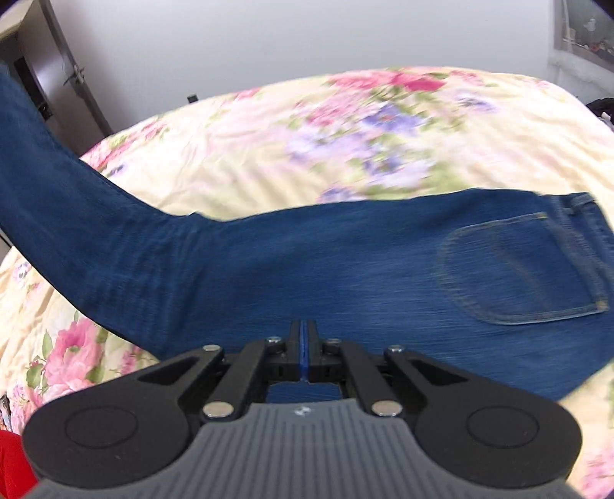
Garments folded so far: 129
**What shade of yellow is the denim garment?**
It is dark blue, not yellow.

**Depth reading at point (309, 38) in metres? Just the number.**
1.324

**For my depth test, please say which of point (404, 263) and point (196, 143) is the farther object.**
point (196, 143)

**How far does the camera sit from the floral bedspread @ (269, 154) in metres? Just the number.**
0.453

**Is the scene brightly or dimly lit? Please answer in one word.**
Brightly

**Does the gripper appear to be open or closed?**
It appears closed.

**Camera-to-dark blue denim pants @ (307, 269) range in metres? Just the number.**
0.298

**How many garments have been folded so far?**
A total of 129 garments have been folded so far.

